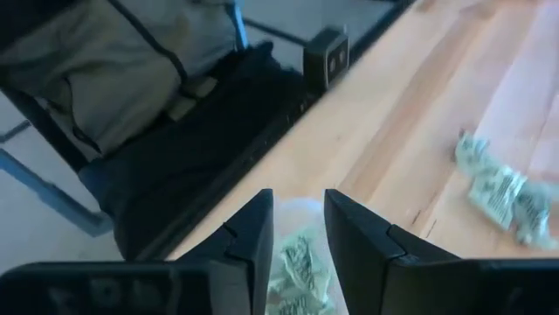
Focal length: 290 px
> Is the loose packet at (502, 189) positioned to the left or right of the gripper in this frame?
right
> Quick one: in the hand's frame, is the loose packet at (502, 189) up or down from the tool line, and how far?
4 cm down
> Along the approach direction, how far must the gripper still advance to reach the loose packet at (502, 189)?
10 cm
